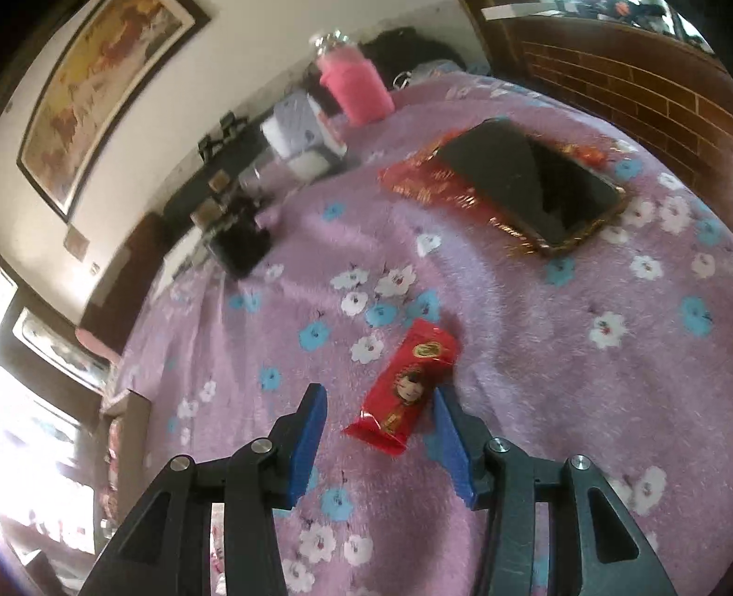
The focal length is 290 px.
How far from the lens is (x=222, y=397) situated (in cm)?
21.2

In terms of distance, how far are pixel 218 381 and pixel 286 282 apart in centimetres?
11.0

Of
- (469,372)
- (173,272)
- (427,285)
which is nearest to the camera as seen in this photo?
(469,372)

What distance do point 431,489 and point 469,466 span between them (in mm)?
51

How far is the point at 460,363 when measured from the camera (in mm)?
125

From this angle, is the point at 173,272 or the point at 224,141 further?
the point at 224,141

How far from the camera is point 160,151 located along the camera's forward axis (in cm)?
127.1

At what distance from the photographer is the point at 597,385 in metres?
0.089

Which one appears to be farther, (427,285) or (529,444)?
(427,285)

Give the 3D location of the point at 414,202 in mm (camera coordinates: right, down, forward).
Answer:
(36, -73, 207)

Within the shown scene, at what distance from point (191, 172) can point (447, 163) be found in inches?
71.92

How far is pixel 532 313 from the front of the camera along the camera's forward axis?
4.95 inches

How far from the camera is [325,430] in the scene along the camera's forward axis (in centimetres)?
14.8

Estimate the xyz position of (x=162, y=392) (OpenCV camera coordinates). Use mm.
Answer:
(-257, 113, 278)

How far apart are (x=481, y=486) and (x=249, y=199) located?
434 millimetres

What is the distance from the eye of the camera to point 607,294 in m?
0.107

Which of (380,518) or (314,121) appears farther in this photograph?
(314,121)

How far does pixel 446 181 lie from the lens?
0.206m

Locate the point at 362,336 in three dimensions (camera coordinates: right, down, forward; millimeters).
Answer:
(-2, 23, 171)

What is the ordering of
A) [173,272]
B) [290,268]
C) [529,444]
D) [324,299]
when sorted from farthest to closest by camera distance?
[173,272]
[290,268]
[324,299]
[529,444]

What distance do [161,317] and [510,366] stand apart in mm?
547

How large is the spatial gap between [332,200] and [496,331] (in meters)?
0.204

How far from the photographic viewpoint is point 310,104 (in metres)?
0.275
